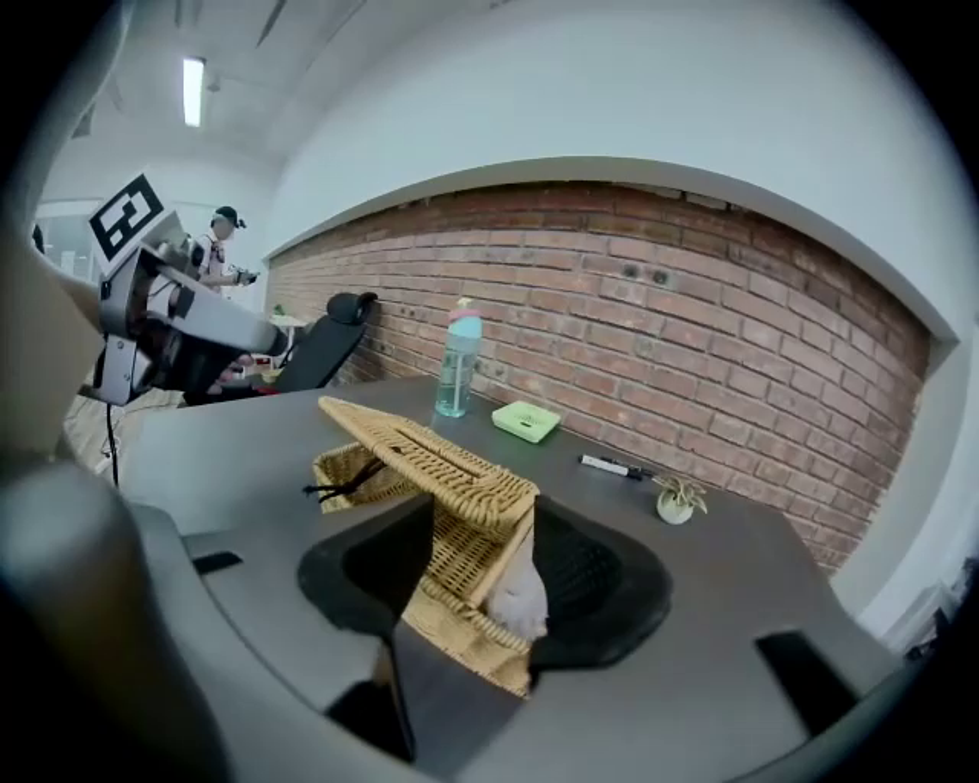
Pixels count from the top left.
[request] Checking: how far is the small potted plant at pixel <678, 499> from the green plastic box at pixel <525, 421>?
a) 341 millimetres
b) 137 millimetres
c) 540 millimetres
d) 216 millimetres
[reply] a)
